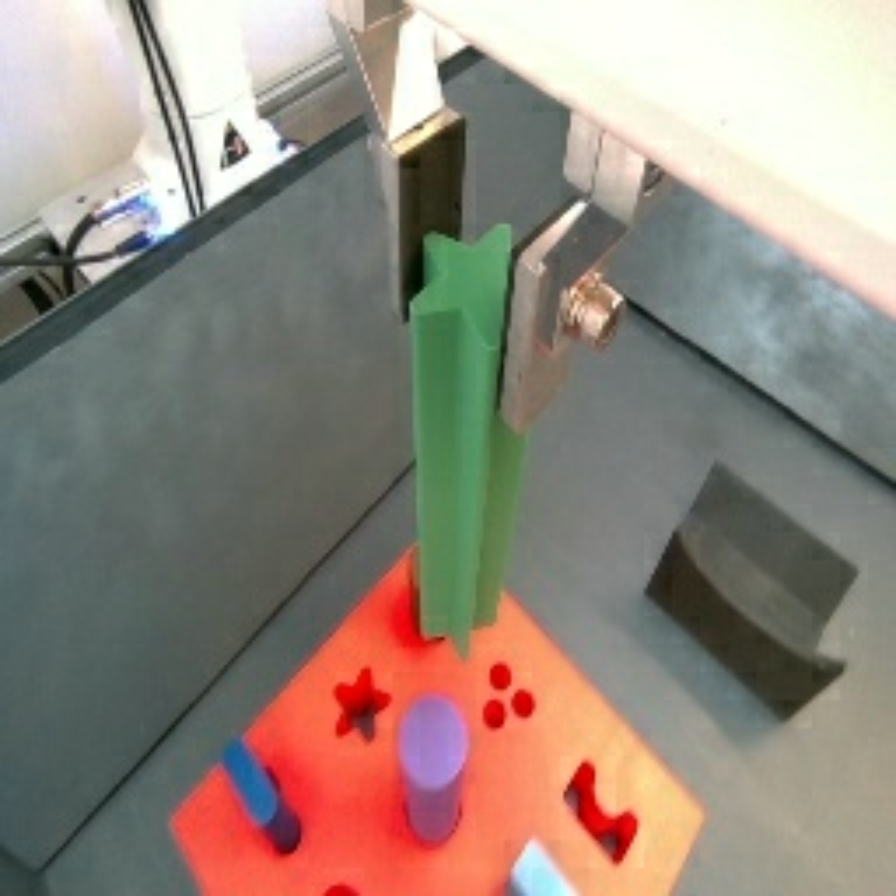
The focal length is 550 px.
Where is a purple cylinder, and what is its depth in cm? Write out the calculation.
Position in the image: (435, 743)
Opposite edges: (404, 770), (460, 770)
Apparent size = 460 - 404 = 56 px
True size ≈ 2.5 cm
Distance = focal length · true size / apparent size = 550 · 2.5 / 56 = 24.6 cm
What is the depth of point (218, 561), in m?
0.41
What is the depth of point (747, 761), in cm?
39.2
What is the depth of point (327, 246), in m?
0.46
